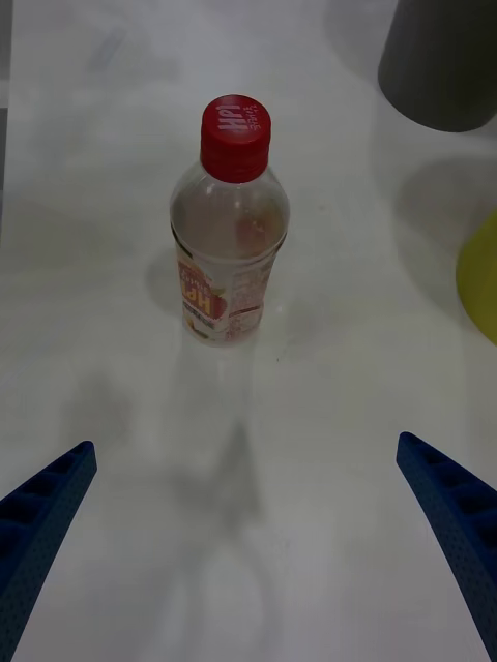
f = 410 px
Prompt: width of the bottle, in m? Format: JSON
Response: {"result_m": 0.065}

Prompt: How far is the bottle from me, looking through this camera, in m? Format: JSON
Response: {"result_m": 0.211}

